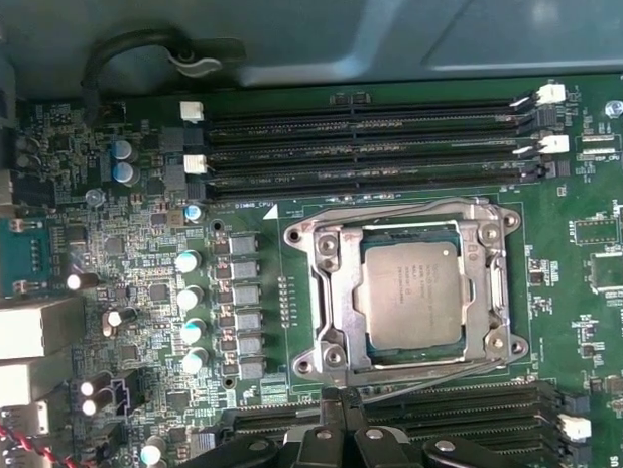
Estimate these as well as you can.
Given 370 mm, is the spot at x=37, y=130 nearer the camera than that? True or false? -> true
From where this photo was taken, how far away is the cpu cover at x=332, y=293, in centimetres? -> 16.4
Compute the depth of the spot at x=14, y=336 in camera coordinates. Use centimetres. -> 13.5
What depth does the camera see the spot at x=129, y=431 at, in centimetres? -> 16.5
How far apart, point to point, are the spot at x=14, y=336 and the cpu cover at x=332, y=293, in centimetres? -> 11.5
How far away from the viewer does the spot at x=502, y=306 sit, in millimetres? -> 167
